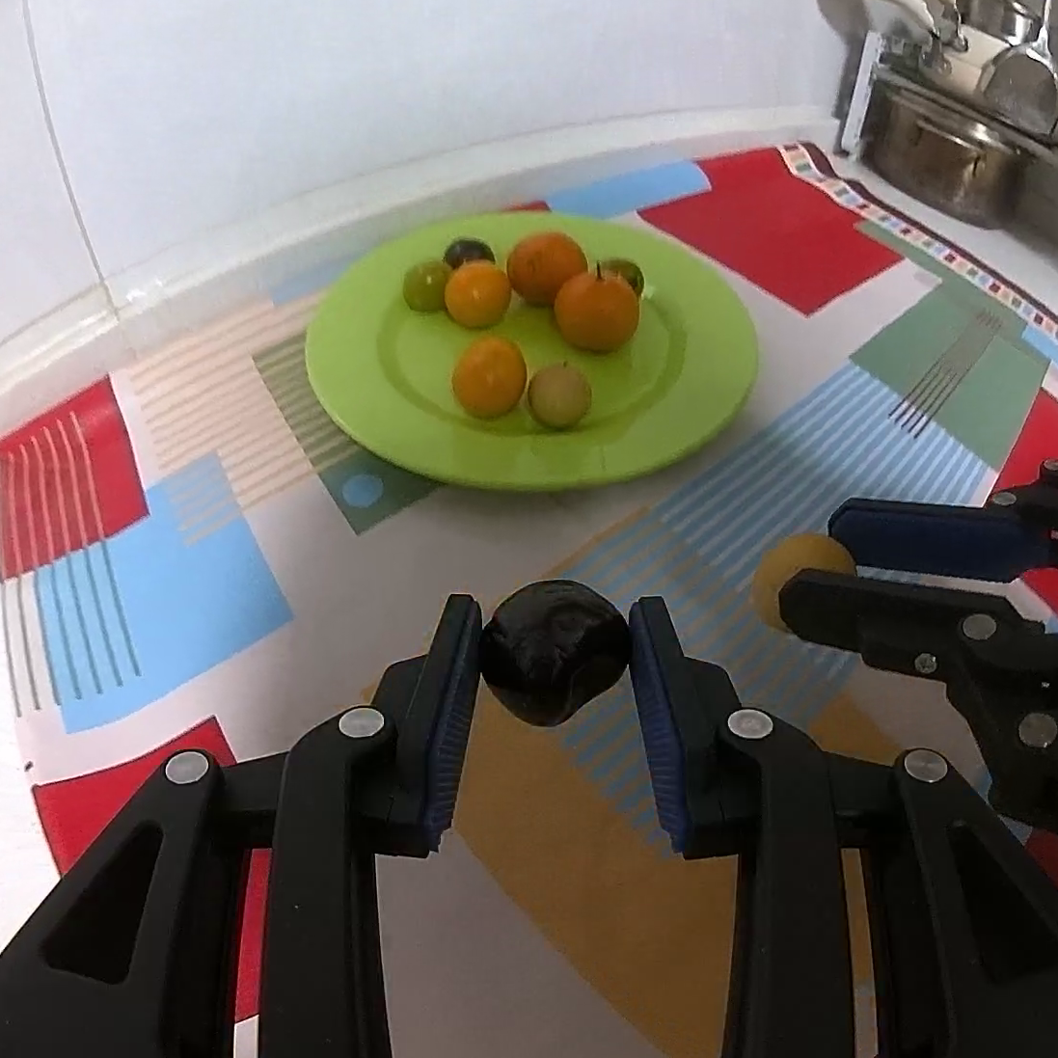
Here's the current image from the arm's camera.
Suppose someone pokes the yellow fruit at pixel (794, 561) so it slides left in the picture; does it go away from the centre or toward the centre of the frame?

Toward the centre

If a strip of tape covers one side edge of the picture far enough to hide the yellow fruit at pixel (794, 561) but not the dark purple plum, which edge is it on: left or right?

Right

